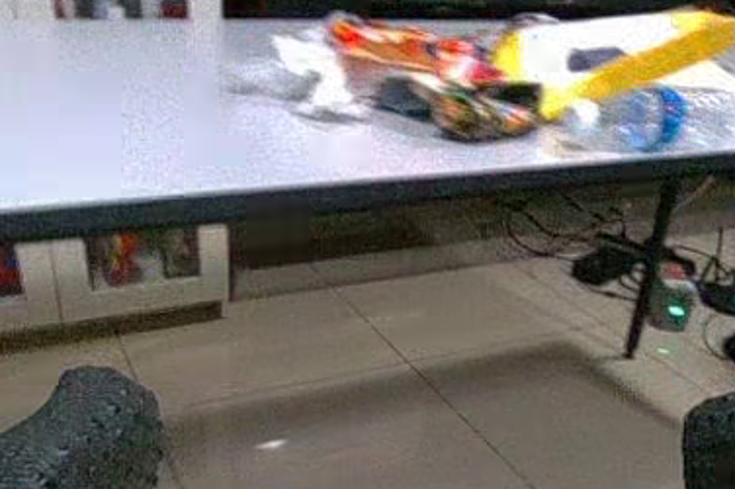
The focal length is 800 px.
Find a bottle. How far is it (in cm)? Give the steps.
Pixel: (651, 118)
Endpoints: (651, 87), (651, 151)
Size in the image = 151 - 87 = 64 px
Real size ≈ 5.1 cm
Distance from the camera = focal length × real size / size in the image = 800 × 5.1 / 64 = 63.7 cm
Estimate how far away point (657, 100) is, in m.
0.613
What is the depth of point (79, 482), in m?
0.080
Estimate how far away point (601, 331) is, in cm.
176.0
